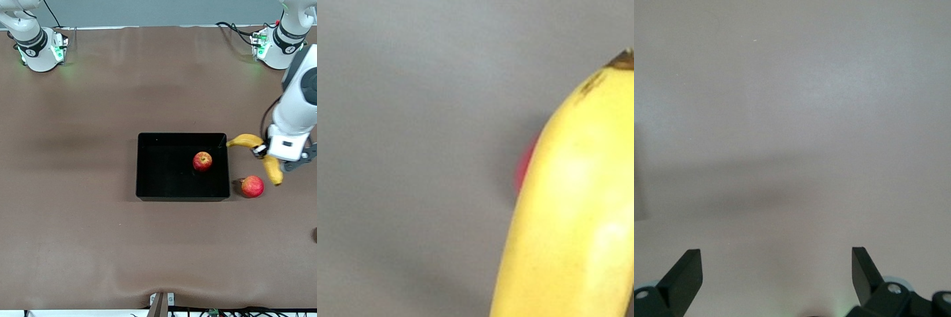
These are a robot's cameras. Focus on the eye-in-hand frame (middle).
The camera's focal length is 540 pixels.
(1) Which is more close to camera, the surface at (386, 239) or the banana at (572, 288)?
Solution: the banana at (572, 288)
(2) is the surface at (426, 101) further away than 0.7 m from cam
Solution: no
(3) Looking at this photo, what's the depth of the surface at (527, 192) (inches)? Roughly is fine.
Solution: ~5 in
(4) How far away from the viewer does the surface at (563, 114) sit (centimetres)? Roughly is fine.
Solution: ~13 cm
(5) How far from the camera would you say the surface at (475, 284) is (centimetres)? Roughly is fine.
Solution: ~42 cm
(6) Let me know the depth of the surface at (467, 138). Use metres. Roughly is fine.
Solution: ~0.42 m
